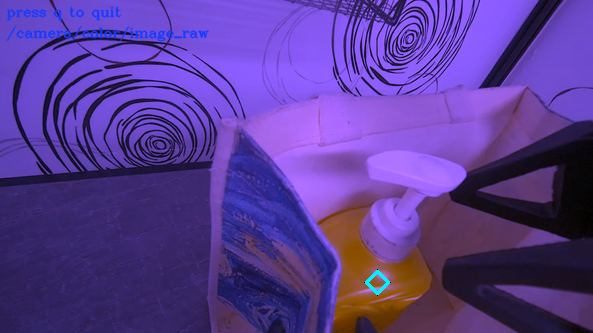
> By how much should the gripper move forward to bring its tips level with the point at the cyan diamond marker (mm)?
59 millimetres
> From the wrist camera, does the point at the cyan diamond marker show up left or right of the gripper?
right
